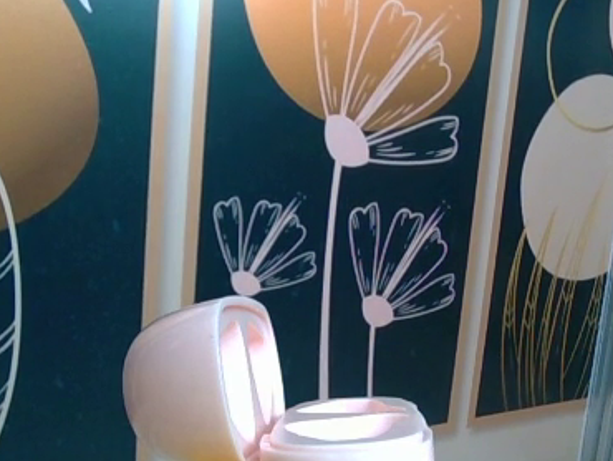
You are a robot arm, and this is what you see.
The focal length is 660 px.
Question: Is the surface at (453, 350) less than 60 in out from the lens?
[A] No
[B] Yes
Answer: B

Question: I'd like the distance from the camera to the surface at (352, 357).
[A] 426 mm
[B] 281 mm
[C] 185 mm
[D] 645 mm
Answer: D

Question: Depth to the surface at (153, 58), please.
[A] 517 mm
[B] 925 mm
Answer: A

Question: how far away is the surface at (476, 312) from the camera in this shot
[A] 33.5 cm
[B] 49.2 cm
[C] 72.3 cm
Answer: C

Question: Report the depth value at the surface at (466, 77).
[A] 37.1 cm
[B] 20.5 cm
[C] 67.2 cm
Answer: C

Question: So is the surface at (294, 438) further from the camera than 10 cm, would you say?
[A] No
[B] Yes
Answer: A

